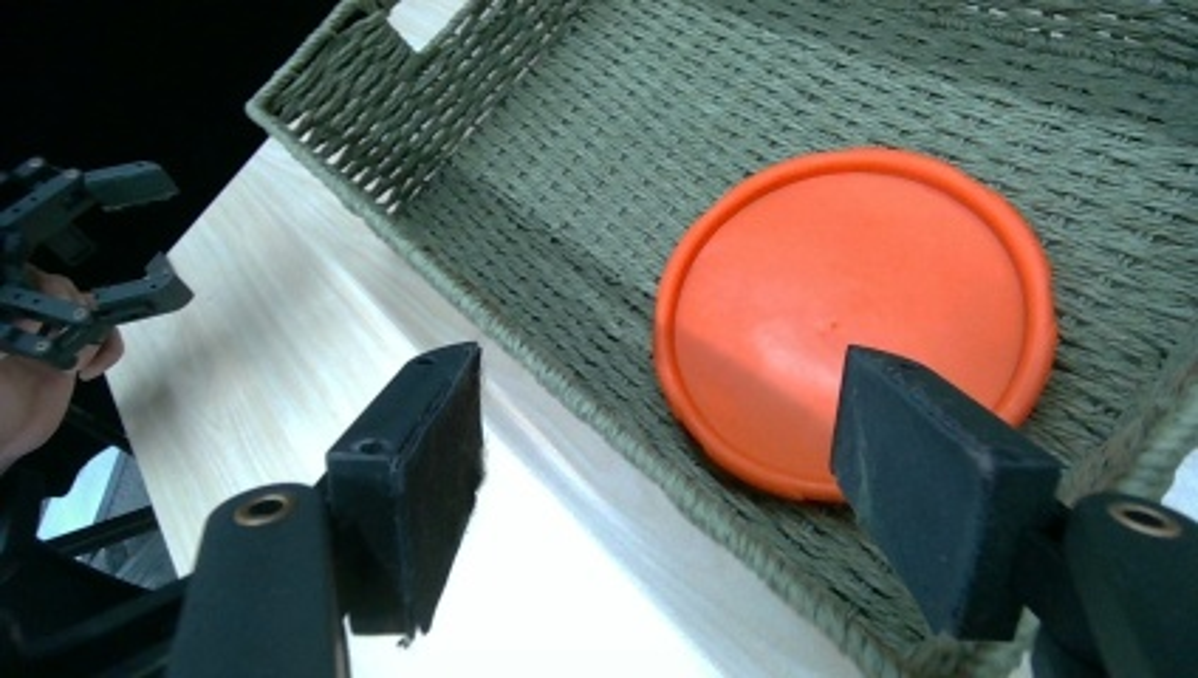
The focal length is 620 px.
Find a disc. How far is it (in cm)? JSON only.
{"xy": [857, 317], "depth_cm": 24.6}
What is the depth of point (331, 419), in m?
0.378
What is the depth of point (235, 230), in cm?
51.6
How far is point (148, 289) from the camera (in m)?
0.335
